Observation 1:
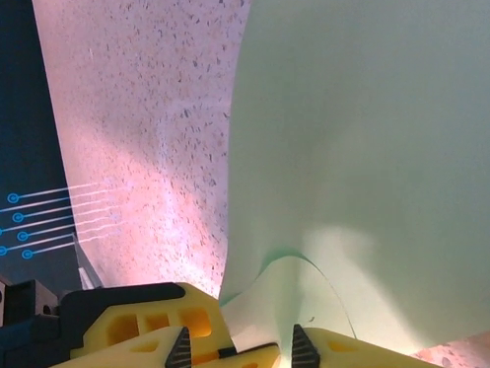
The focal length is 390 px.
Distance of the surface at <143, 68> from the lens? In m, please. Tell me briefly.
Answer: 0.233 metres, roughly.
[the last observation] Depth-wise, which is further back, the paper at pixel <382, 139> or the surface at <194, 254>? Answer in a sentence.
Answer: That would be the surface at <194, 254>.
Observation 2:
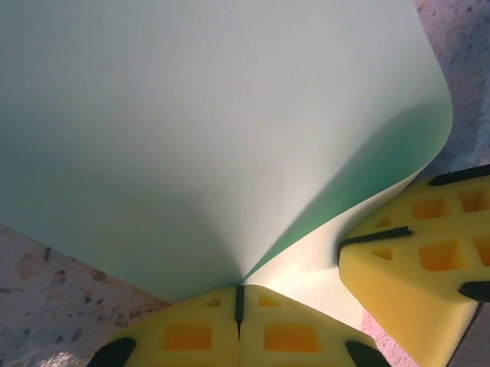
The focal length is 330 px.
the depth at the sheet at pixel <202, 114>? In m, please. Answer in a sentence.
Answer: Its depth is about 0.067 metres.
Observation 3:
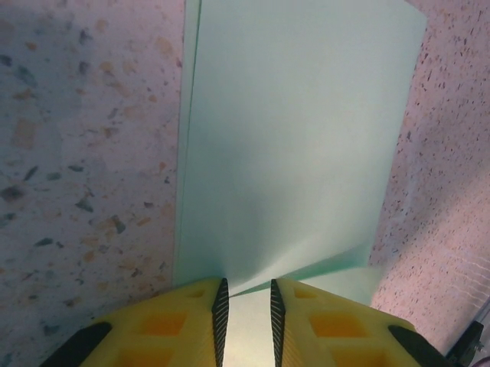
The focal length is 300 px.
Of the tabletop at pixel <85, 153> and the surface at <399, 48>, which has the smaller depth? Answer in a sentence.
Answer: The tabletop at pixel <85, 153> is in front.
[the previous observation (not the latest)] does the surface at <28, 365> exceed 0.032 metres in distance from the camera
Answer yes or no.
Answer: Yes.
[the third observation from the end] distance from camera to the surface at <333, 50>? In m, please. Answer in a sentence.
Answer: I'd say 0.106 metres.
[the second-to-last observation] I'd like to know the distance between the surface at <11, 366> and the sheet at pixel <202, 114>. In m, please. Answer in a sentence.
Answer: I'd say 0.063 metres.
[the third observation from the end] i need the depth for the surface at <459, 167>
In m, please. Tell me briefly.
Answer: Somewhere near 0.082 metres.
